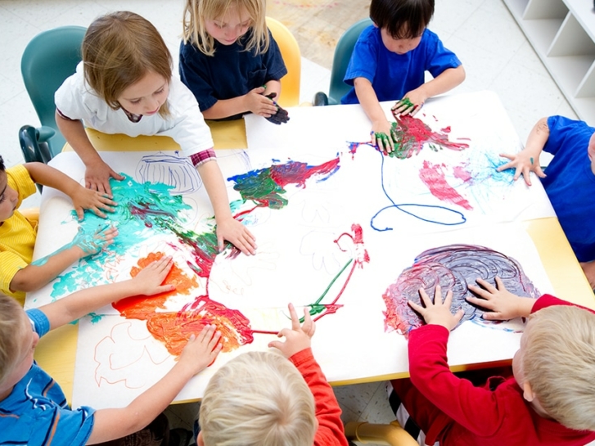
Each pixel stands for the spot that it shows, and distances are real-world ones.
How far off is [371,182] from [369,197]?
0.06 metres

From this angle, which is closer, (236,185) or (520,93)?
(236,185)

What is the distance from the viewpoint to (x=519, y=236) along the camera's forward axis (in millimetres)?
1368

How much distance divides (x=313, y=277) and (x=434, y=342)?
323 mm

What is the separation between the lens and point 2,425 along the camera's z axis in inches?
37.1

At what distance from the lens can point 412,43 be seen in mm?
1654

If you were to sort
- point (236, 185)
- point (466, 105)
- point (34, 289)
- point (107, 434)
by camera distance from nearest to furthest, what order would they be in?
1. point (107, 434)
2. point (34, 289)
3. point (236, 185)
4. point (466, 105)

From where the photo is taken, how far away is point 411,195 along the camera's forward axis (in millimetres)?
1425

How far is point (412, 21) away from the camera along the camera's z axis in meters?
1.54

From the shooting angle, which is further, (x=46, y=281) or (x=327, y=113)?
(x=327, y=113)

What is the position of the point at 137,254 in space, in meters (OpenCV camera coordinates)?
(-0.41, 0.08, 1.26)

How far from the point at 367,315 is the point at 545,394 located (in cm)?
40

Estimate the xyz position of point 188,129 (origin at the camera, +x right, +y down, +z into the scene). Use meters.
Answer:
(-0.31, -0.27, 1.40)

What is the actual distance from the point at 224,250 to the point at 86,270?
35 centimetres

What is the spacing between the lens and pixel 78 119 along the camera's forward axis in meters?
1.41

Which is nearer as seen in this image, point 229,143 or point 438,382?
point 438,382

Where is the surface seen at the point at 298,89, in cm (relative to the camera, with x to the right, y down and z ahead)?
(0, -51, 190)

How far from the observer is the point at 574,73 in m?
2.91

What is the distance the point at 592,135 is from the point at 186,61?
4.03 feet

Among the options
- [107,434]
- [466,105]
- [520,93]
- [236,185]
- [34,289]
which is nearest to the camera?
[107,434]

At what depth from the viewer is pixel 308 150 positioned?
1.50 meters

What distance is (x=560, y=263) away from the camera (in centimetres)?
133

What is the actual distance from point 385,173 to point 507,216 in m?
0.36
